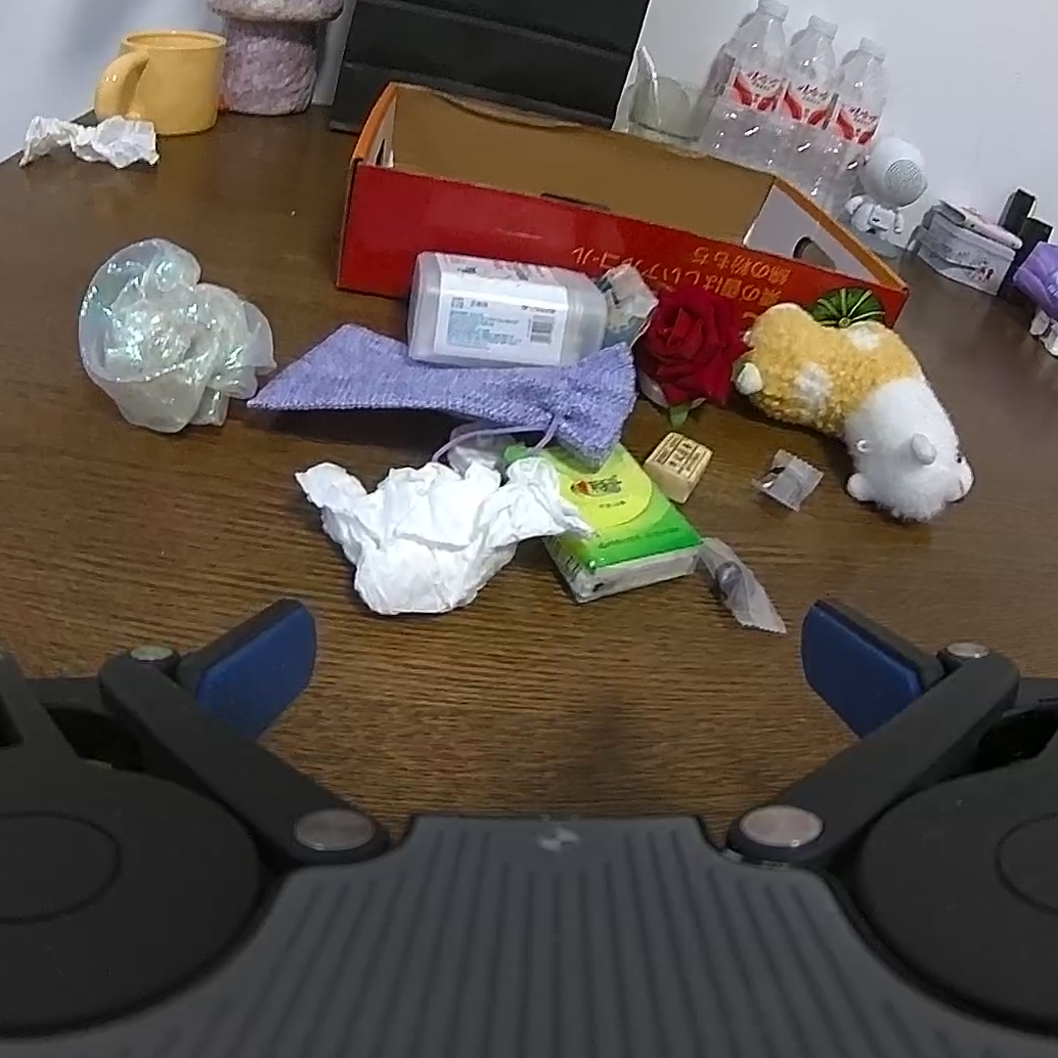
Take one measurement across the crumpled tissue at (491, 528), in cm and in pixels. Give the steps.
True size ≈ 7.9 cm
Edge pixels: (334, 542), (584, 520)
Size in pixels = √((584 − 334)² + (542 − 520)²) = 251 px
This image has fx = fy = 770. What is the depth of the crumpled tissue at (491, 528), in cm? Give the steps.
Depth = focal length × true size / size in pixels = 770 × 7.9 / 251 = 24.2 cm
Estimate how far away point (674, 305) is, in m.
0.359
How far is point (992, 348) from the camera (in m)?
0.663
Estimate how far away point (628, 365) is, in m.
0.296
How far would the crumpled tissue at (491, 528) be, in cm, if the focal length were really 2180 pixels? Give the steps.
Depth = focal length × true size / size in pixels = 2180 × 7.9 / 251 = 68.6 cm
